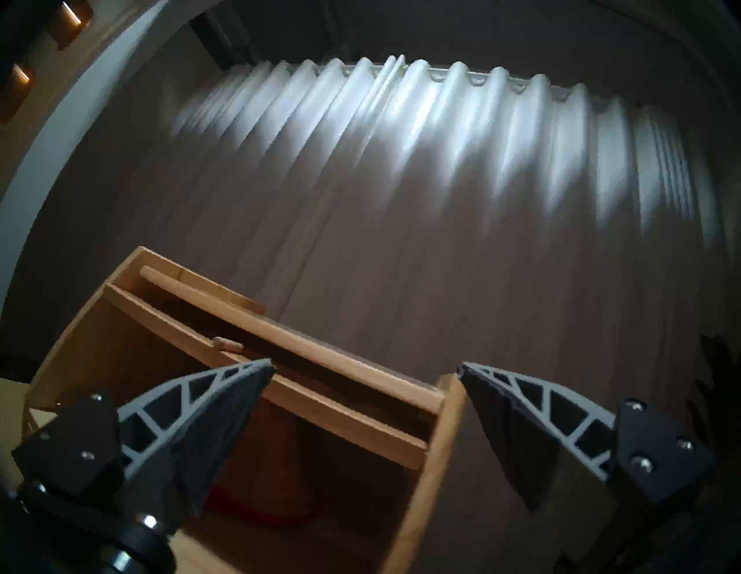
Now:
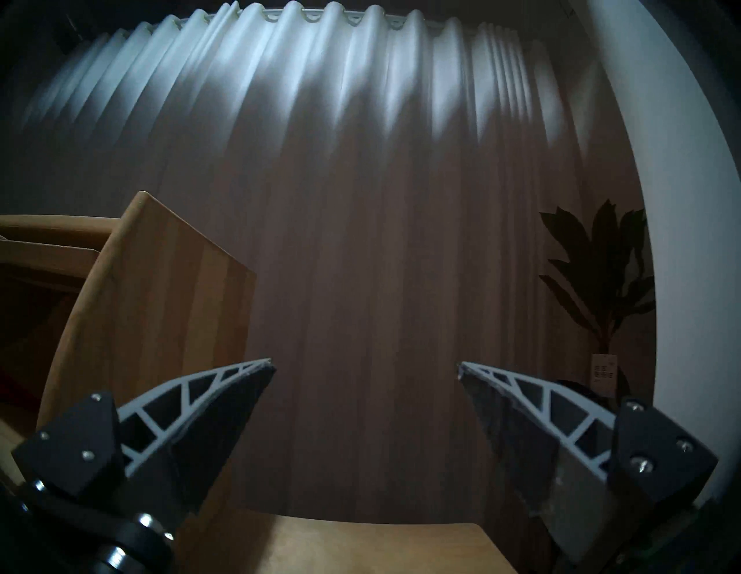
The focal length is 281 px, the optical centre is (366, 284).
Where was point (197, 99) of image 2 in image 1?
[365, 152]
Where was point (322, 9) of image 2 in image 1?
[487, 74]
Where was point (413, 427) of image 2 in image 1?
[519, 532]
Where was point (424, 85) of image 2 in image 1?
[590, 168]
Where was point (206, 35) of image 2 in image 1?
[374, 89]
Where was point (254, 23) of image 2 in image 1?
[420, 81]
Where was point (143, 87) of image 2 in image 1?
[312, 130]
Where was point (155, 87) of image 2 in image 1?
[323, 132]
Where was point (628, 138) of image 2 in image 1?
out of view
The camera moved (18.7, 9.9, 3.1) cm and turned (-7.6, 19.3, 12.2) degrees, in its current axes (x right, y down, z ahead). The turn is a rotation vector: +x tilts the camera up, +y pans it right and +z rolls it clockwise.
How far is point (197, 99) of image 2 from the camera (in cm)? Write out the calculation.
Match in image 1: (365, 152)
Lens distortion: too large to triangulate
Depth ≈ 114.5 cm
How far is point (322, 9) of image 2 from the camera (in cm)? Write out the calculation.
Match in image 1: (487, 74)
Lens distortion: too large to triangulate
Depth ≈ 136.7 cm
